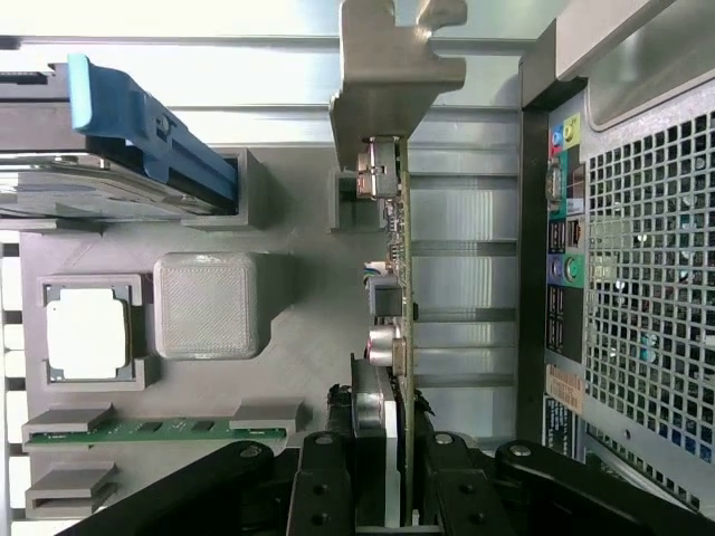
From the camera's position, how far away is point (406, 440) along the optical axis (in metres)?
0.115

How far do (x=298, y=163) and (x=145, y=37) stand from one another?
4.62 inches

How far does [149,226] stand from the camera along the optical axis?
249mm

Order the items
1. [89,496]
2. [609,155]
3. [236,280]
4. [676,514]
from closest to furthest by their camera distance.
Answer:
1. [676,514]
2. [236,280]
3. [609,155]
4. [89,496]

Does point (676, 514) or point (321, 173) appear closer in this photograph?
point (676, 514)

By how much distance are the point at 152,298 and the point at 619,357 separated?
23.8 centimetres

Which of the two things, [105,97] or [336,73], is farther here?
[336,73]

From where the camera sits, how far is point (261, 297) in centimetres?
12.2

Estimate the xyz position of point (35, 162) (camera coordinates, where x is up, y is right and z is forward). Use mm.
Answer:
(27, -79, 107)

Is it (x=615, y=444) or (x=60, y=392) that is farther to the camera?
(x=60, y=392)

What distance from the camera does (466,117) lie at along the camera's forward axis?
0.852ft

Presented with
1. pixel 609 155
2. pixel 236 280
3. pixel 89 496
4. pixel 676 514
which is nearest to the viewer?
pixel 676 514

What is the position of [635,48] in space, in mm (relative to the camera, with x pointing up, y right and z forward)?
(99, 122, 191)

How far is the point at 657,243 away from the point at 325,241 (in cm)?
16.0

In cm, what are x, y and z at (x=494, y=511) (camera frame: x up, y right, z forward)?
(-4.2, 2.4, 7.6)

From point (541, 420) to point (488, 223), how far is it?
11.7cm

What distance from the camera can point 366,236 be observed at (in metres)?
0.256

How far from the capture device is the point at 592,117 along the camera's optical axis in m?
0.203

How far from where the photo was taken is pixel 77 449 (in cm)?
23.0

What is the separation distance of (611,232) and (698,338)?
6.0 cm

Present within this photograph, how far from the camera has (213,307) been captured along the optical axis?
0.115 metres

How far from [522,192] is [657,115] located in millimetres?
89

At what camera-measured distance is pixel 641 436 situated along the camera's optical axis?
16.7 centimetres
